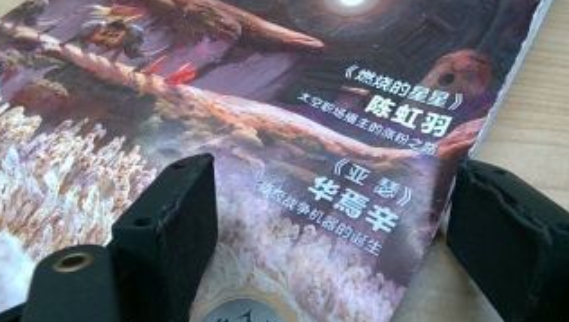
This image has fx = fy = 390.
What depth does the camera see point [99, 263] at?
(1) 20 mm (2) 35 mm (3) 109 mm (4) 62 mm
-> (4) 62 mm
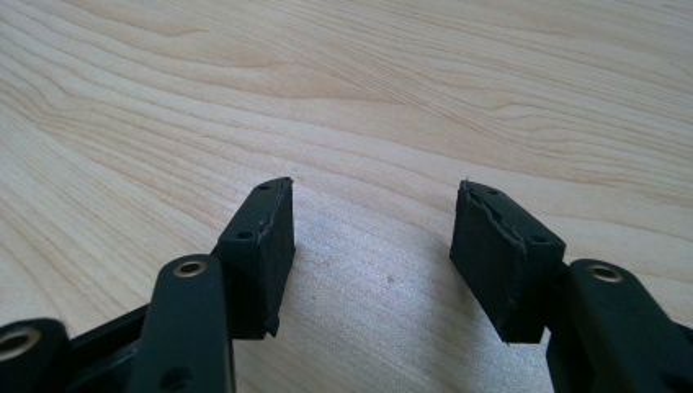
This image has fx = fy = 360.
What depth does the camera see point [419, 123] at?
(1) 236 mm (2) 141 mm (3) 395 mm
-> (2) 141 mm
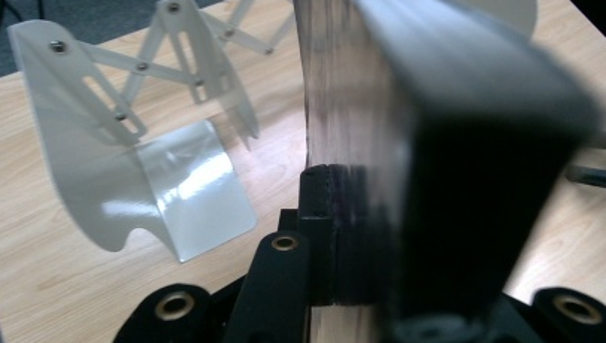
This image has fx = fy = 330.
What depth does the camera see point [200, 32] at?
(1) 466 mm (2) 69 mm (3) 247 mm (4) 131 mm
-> (3) 247 mm
